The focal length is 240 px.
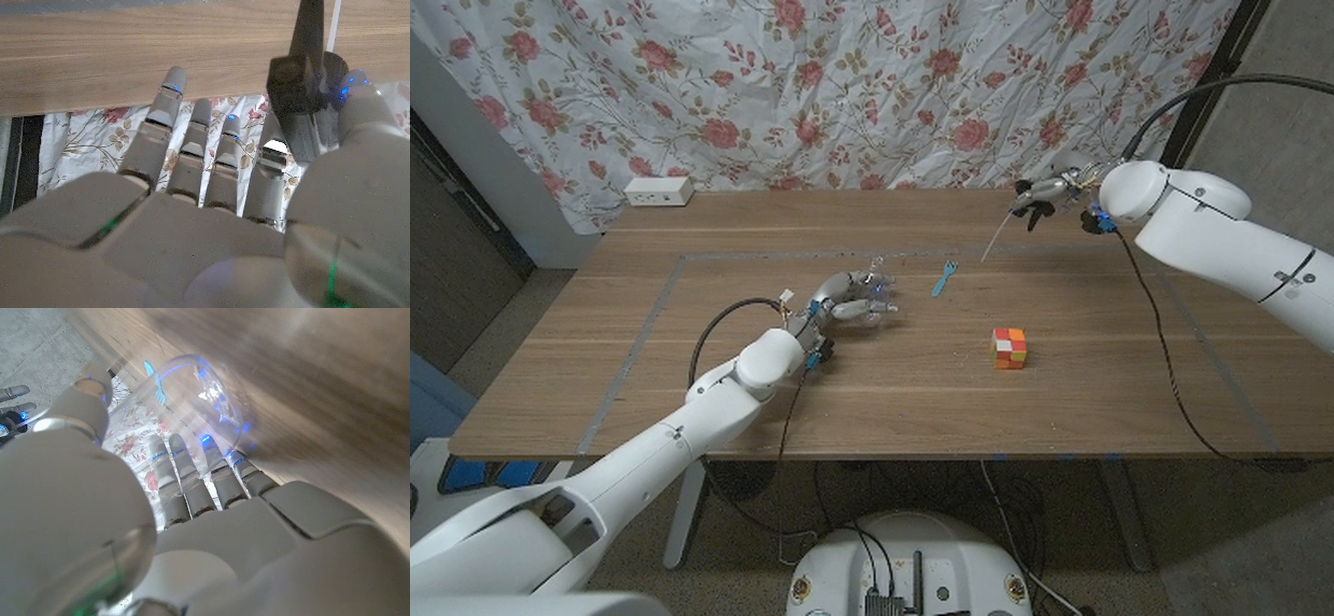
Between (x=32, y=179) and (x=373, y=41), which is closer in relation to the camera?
(x=373, y=41)

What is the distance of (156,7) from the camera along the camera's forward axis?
1.045 ft

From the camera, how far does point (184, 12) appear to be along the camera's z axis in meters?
0.33

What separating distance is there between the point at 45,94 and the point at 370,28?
0.58 metres

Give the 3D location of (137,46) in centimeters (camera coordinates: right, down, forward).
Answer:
(-9.7, -14.8, 38.6)

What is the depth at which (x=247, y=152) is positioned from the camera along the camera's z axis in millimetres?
510

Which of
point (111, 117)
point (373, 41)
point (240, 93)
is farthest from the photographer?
point (111, 117)

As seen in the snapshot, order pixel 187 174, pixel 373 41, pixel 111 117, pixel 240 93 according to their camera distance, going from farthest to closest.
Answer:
pixel 111 117 → pixel 240 93 → pixel 373 41 → pixel 187 174

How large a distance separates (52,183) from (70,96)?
0.576 feet

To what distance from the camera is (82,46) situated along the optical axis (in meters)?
0.39

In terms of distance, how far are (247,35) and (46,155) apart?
0.48m

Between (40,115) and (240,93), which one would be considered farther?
(40,115)

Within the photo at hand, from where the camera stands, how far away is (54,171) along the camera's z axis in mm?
574

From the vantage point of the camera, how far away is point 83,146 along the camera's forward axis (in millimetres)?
579

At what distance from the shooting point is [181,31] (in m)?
0.36

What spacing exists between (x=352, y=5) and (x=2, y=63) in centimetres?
51.6

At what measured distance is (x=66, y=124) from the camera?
0.60 metres

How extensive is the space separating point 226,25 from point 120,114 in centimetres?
33.1

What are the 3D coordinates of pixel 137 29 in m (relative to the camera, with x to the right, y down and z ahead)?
(-0.088, -0.158, 0.353)

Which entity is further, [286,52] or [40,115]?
[40,115]

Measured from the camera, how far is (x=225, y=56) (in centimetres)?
40.9

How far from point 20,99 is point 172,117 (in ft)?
1.65

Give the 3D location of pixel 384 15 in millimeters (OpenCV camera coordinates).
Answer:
(274, -197, 322)
